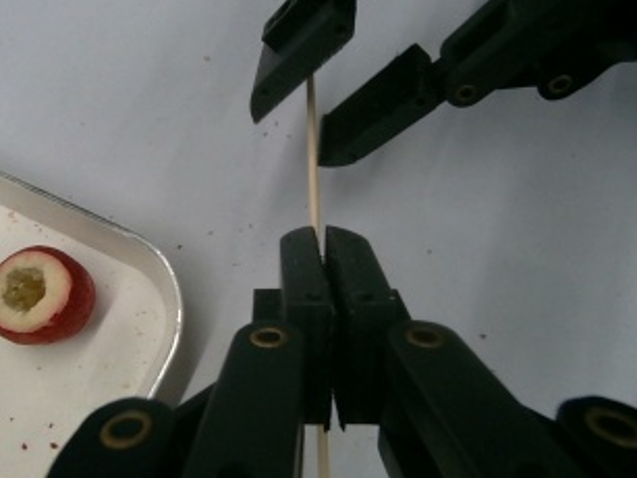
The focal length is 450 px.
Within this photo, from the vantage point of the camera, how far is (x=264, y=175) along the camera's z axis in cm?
16.8

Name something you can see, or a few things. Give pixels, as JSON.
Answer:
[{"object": "thin wooden skewer", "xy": [312, 154]}]

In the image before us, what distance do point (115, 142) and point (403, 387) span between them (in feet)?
0.490

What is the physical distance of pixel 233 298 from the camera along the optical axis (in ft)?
0.502

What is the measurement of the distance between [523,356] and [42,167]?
18.5 centimetres

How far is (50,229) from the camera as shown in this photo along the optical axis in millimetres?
151

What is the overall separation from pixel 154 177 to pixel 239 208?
3.5 cm

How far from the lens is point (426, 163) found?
17.5 cm

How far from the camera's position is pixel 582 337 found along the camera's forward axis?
0.519ft

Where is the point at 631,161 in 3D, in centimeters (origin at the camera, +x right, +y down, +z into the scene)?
(11.8, -2.9, 18.2)

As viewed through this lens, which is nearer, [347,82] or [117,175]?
[117,175]

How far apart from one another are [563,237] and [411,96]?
8.5cm

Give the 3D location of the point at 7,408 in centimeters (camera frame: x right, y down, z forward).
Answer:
(-9.8, 5.4, 13.2)

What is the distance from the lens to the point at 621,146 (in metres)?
0.184

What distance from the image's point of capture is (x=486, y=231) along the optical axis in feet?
0.552

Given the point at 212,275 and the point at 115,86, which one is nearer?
the point at 212,275

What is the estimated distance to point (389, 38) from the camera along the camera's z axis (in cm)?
19.3

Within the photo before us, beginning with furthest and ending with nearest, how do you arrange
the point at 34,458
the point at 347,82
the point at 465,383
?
1. the point at 347,82
2. the point at 34,458
3. the point at 465,383
